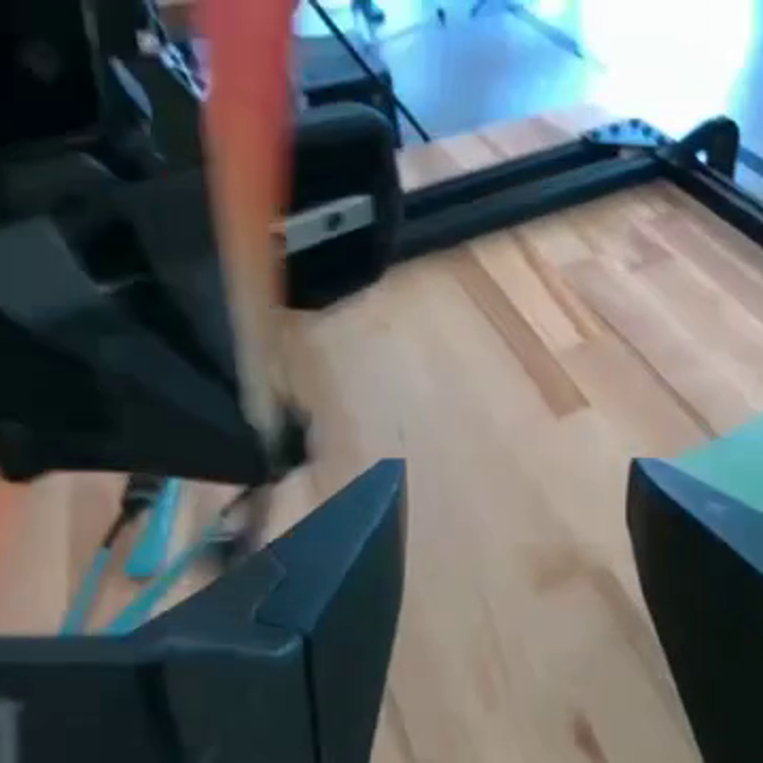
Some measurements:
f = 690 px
sideways and vertical correction to aim the gripper at the red handle near (240, 234)?
Left 3.8 cm, up 4.2 cm.
